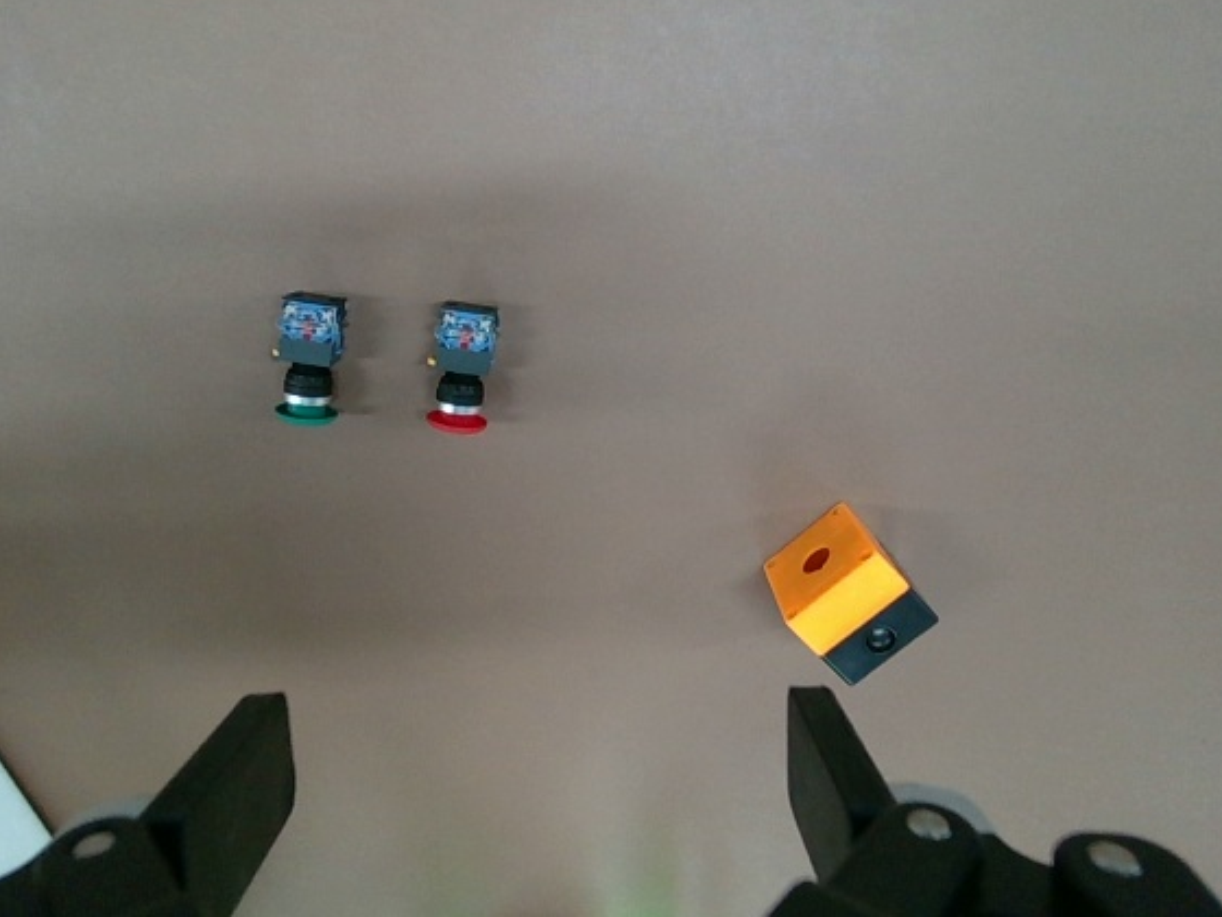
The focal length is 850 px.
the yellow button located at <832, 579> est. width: 7.3 cm.
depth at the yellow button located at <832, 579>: 52.1 cm.
